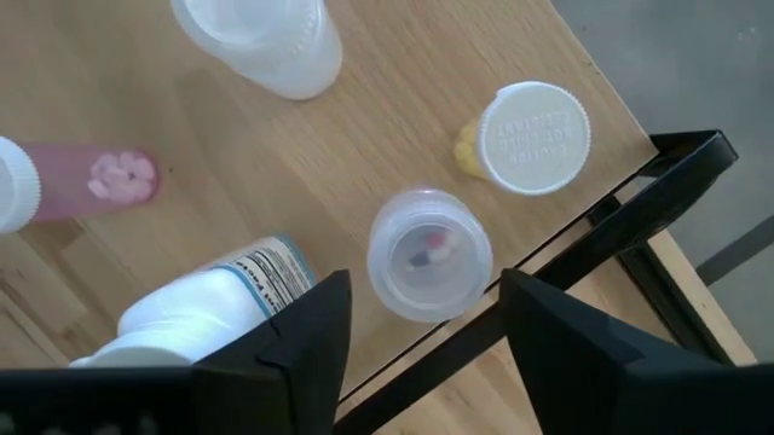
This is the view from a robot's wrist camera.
Question: Suppose a sheet of paper hides the photo's right half. Would most of the white ribbed cap at (19, 180) be hidden?
Answer: no

Question: If you stood in front of the camera facing into its lens, which hand would be on the side of the white ribbed cap at (19, 180): right or left?
Answer: right

